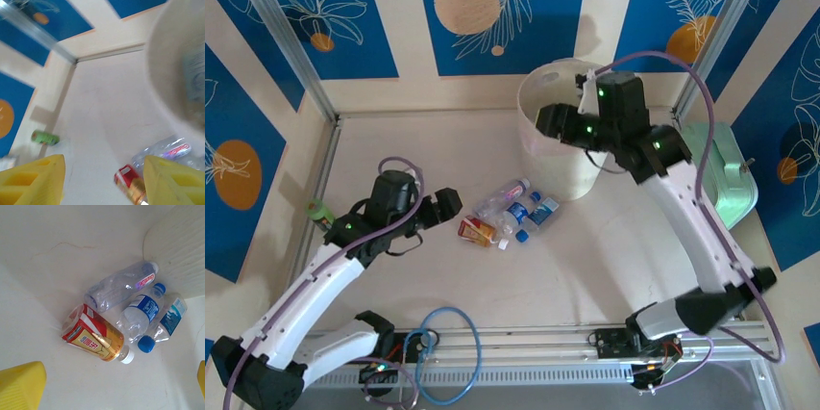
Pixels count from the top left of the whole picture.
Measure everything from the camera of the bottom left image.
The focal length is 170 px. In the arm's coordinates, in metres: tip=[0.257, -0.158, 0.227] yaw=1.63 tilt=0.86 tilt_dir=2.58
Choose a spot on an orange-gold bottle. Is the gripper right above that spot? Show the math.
Orange-gold bottle: at (94, 339)
Where the gripper would land: (46, 354)
Gap right in the image ≈ 0.054 m
Gap up in the image ≈ 0.022 m
Image right, in the arm's axes = (cos(yaw), sin(yaw)) = (cos(1.63), sin(1.63)) = (-0.059, 0.998)
Image up, in the arm's axes = (-sin(yaw), cos(yaw)) = (-0.998, -0.059)
Move = gap right × image right + gap up × image up = 0.054 × (-0.059, 0.998) + 0.022 × (-0.998, -0.059) = (-0.025, 0.053) m
Target = tip + move = (0.257, -0.158) + (-0.025, 0.053) = (0.232, -0.105) m
Distance to move = √((-0.025)² + 0.053²) = 0.059 m
Lined up (within 0.02 m)? 0.059 ≥ 0.02, so no
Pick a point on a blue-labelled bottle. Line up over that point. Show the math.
Blue-labelled bottle: at (143, 310)
Where the gripper would land: (46, 354)
Gap right in the image ≈ 0.152 m
Gap up in the image ≈ 0.075 m
Image right, in the arm's axes = (cos(yaw), sin(yaw)) = (cos(1.63), sin(1.63)) = (-0.059, 0.998)
Image up, in the arm's axes = (-sin(yaw), cos(yaw)) = (-0.998, -0.059)
Move = gap right × image right + gap up × image up = 0.152 × (-0.059, 0.998) + 0.075 × (-0.998, -0.059) = (-0.084, 0.147) m
Target = tip + move = (0.257, -0.158) + (-0.084, 0.147) = (0.173, -0.011) m
Distance to move = √((-0.084)² + 0.147²) = 0.169 m
Lined up to begin with (within 0.02 m)? 0.169 ≥ 0.02, so no
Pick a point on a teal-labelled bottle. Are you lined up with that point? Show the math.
Teal-labelled bottle: at (169, 317)
Where the gripper would land: (46, 354)
Gap right in the image ≈ 0.226 m
Gap up in the image ≈ 0.068 m
Image right, in the arm's axes = (cos(yaw), sin(yaw)) = (cos(1.63), sin(1.63)) = (-0.059, 0.998)
Image up, in the arm's axes = (-sin(yaw), cos(yaw)) = (-0.998, -0.059)
Move = gap right × image right + gap up × image up = 0.226 × (-0.059, 0.998) + 0.068 × (-0.998, -0.059) = (-0.081, 0.222) m
Target = tip + move = (0.257, -0.158) + (-0.081, 0.222) = (0.176, 0.064) m
Distance to move = √((-0.081)² + 0.222²) = 0.236 m
Lined up (within 0.02 m)? 0.236 ≥ 0.02, so no
